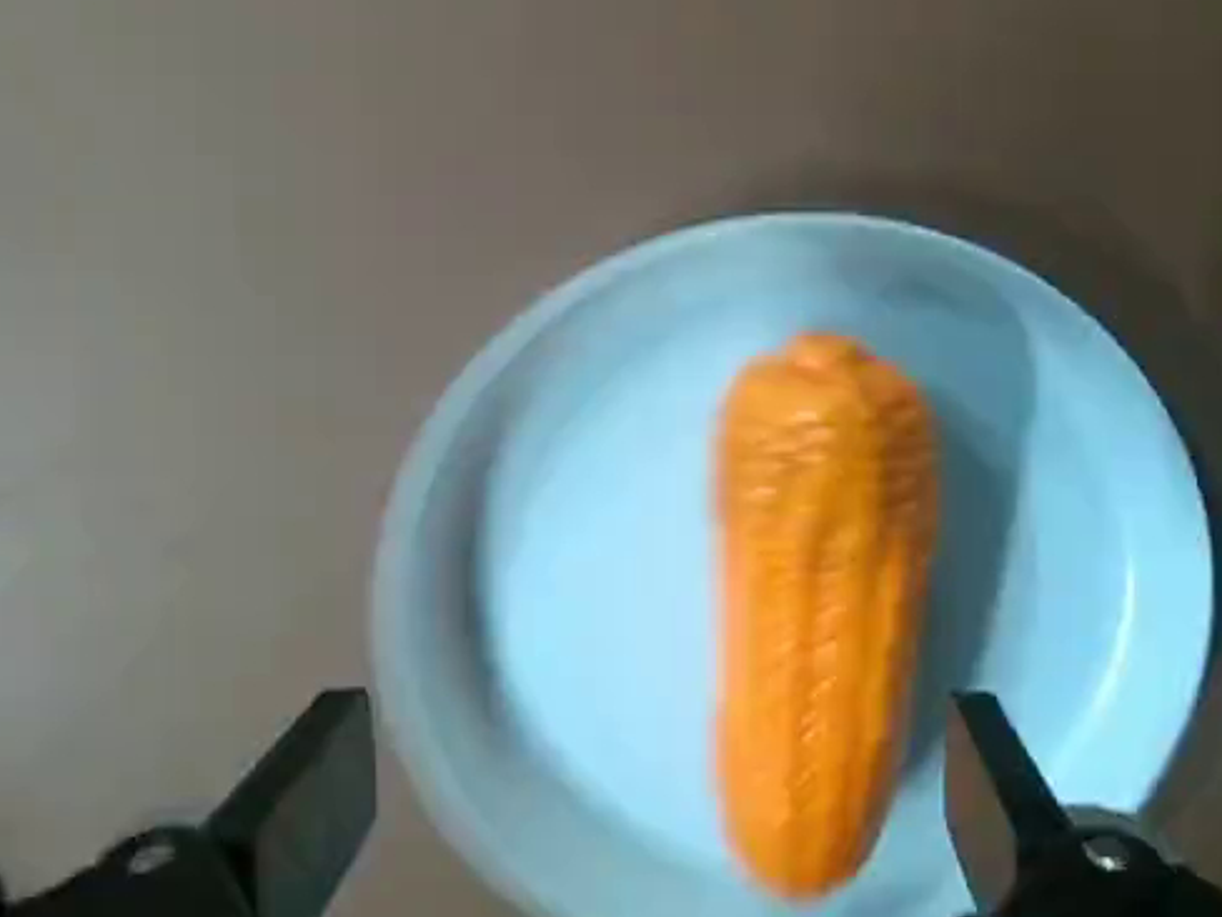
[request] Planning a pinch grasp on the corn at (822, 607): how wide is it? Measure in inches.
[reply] 1.5 in.
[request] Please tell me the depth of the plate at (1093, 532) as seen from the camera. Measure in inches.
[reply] 8.6 in.
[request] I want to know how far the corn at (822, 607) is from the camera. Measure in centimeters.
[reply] 17.8 cm.
